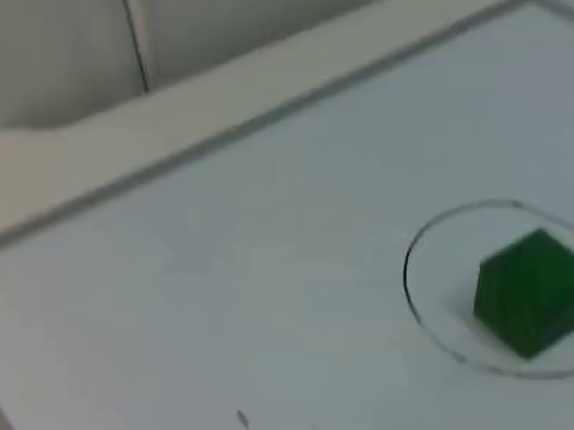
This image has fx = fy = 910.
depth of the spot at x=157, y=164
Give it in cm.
68.3 centimeters
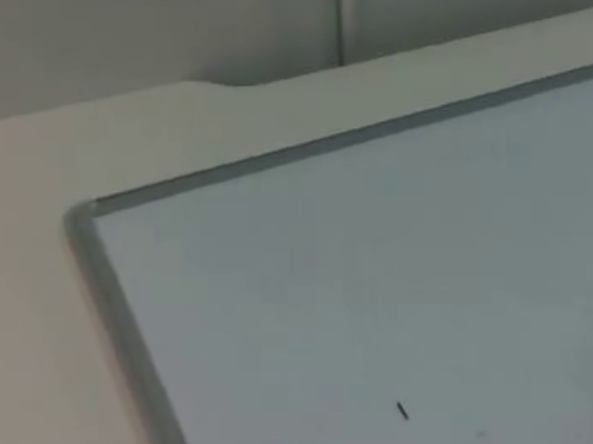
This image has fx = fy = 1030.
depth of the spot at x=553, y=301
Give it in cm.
56.6 centimeters
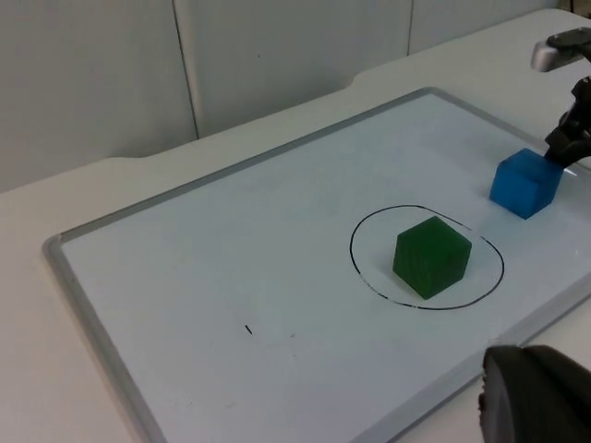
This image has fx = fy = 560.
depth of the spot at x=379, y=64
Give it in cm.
92.4 centimeters
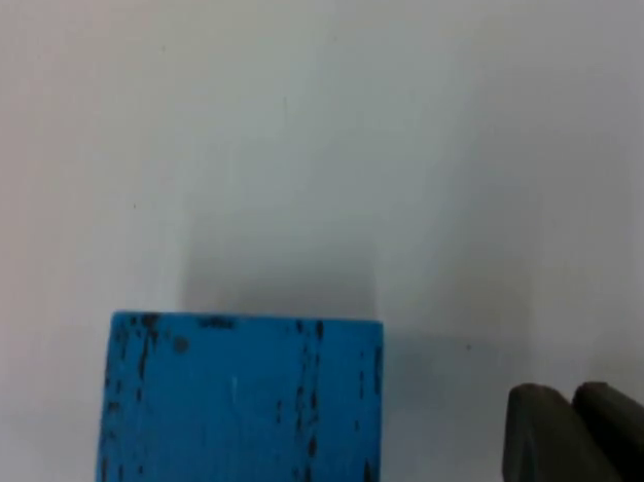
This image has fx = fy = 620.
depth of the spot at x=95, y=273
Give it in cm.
17.5 centimeters
